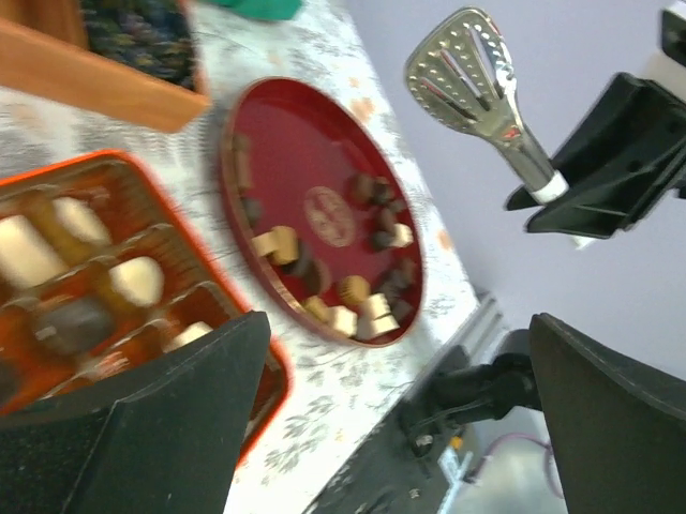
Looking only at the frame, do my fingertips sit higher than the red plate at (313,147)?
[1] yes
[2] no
2

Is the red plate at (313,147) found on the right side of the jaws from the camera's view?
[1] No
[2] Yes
1

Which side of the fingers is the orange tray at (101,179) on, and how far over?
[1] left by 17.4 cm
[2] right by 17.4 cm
1

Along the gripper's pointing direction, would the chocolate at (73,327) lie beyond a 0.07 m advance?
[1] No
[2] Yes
1

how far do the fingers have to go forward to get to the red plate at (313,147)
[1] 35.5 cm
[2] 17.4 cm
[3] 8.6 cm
1

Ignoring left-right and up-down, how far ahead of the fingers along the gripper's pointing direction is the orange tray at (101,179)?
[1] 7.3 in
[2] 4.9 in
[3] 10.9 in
2

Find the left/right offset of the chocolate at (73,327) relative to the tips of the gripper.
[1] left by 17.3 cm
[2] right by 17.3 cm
1

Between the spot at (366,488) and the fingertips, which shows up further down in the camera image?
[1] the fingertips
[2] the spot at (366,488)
2

